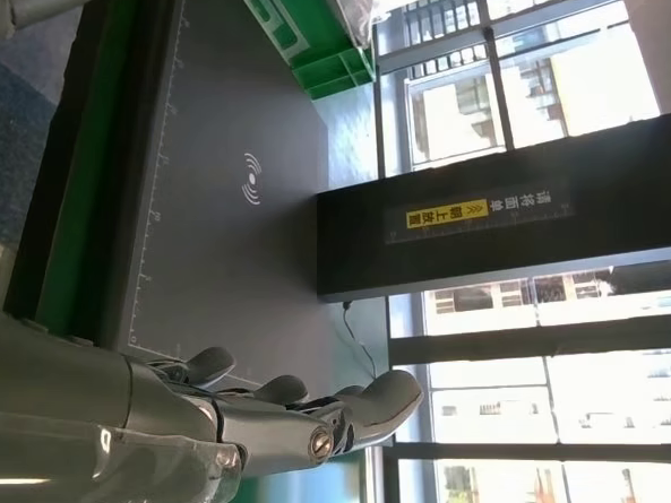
[request] Looking at this photo, is point (x=464, y=251) farther from the camera than point (x=120, y=257)?
[reply] yes
[request] Camera-to-point (x=411, y=260) range?
[reply] 23.0 inches
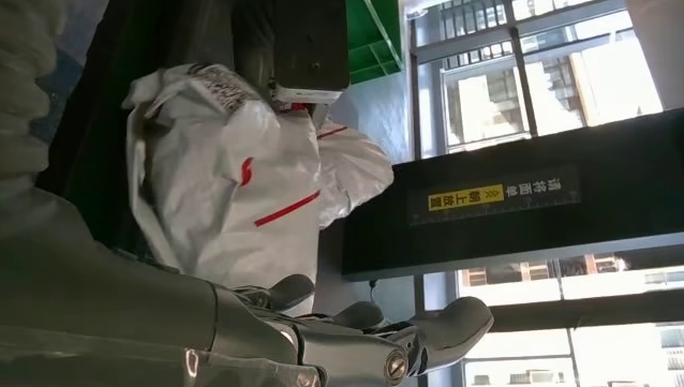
[request] Looking at this photo, is point (x=599, y=199) farther from the camera than point (x=127, y=227)?
[reply] yes
[request] Camera-to-point (x=58, y=87) range?
[reply] 43.5 inches
